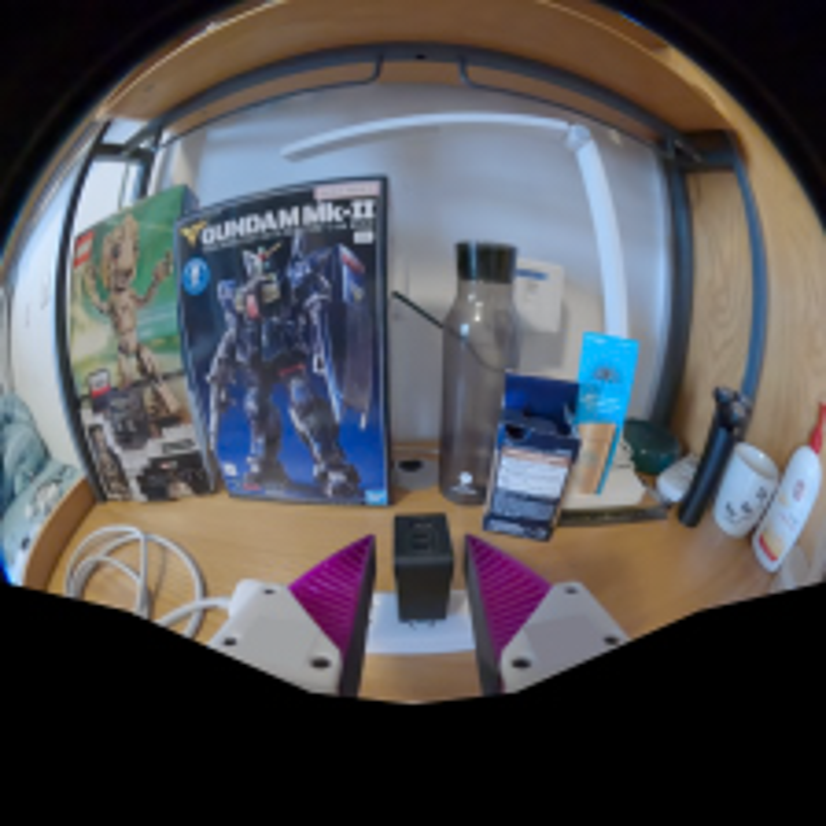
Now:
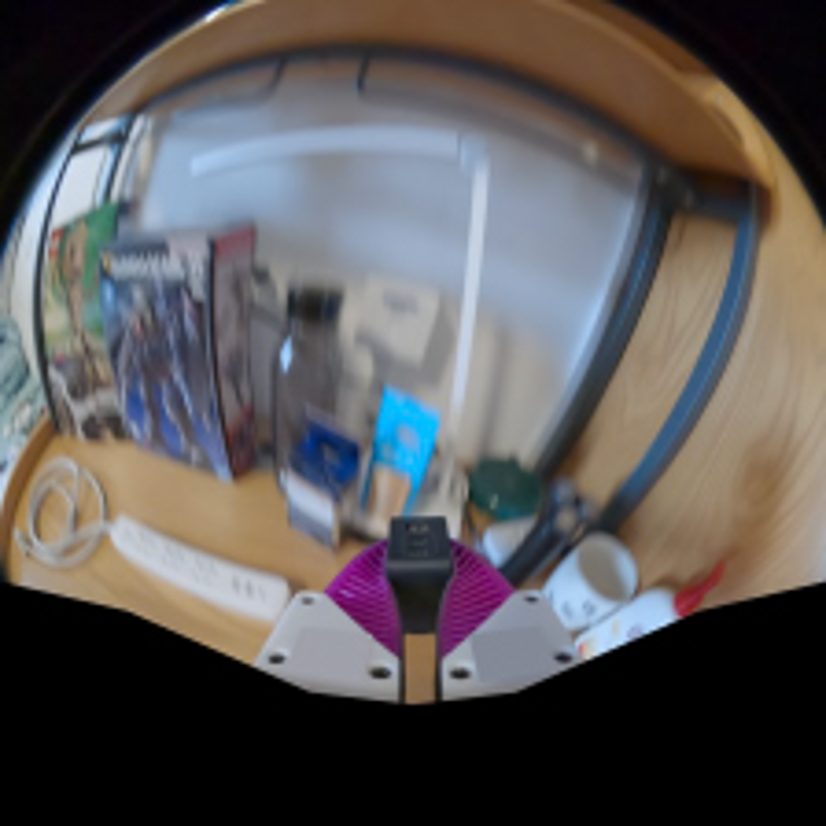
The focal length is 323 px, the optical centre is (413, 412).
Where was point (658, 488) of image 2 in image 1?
[761, 386]
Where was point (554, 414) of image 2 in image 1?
[655, 371]
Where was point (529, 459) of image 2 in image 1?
[643, 422]
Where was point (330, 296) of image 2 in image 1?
[510, 249]
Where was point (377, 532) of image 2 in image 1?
[577, 508]
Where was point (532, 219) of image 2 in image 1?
hidden
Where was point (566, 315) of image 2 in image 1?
[643, 276]
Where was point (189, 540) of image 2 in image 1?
hidden
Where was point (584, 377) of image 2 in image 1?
[672, 327]
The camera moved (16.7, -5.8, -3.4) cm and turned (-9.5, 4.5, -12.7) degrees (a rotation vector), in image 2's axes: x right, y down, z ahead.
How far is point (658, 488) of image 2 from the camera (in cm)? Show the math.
Same point in image 1: (761, 386)
Lens distortion: too large to triangulate
Depth ≈ 28.1 cm
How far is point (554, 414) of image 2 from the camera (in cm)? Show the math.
Same point in image 1: (655, 371)
Lens distortion: too large to triangulate
Depth ≈ 49.6 cm
